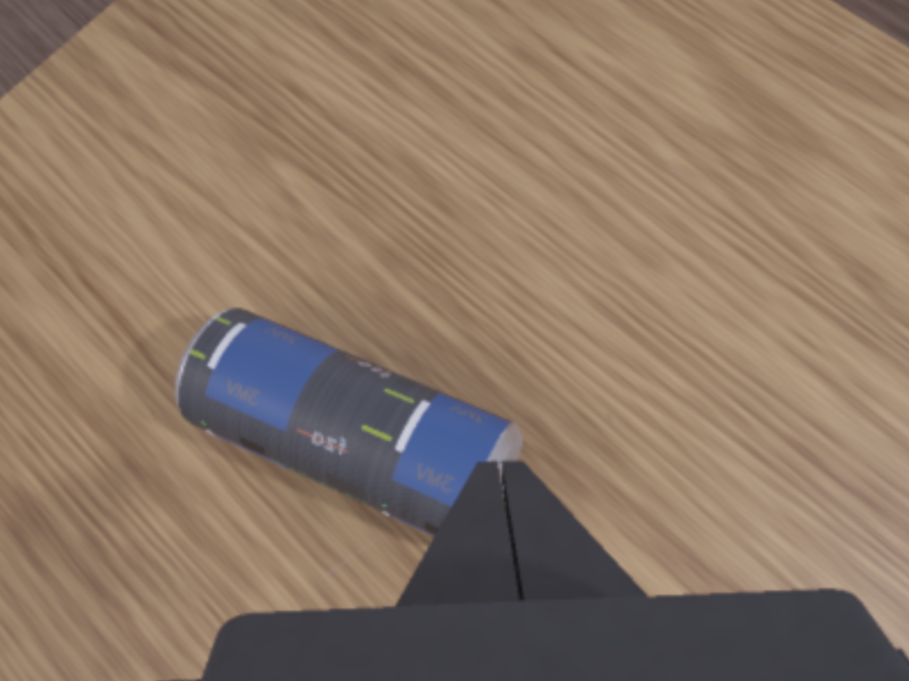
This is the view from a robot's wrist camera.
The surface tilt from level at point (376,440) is 10 deg.
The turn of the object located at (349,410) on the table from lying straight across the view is 25 deg.
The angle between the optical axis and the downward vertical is 21 deg.
